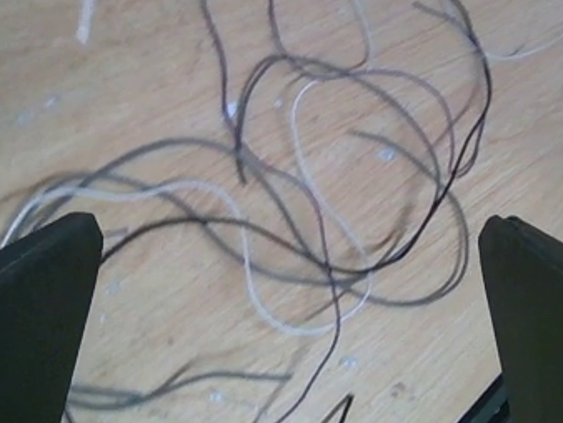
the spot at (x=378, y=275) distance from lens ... 42.5cm
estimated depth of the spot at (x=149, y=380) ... 35.0cm
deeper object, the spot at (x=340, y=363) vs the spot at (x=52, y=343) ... the spot at (x=340, y=363)
